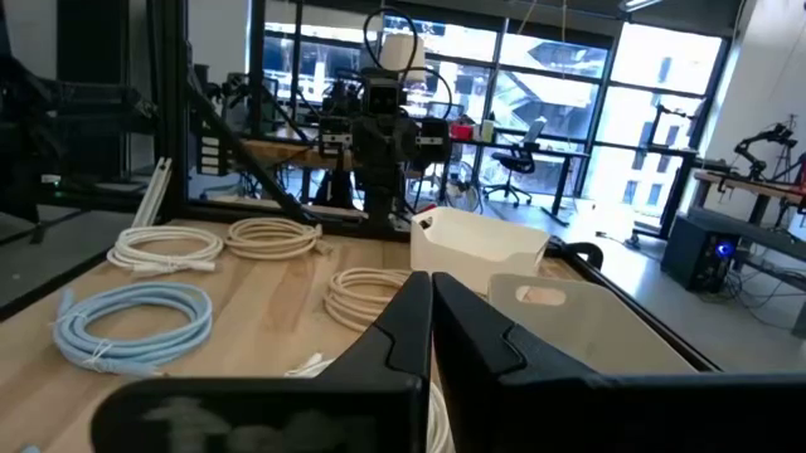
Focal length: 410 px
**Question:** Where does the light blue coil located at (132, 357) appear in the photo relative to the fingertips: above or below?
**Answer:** The light blue coil located at (132, 357) appears below the fingertips in the photo.

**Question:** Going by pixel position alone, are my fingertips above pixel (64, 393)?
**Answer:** Yes.

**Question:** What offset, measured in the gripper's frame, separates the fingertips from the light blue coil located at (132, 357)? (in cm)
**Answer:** 24.7 cm to the left, 17.9 cm down and 19.7 cm forward, gripper frame.

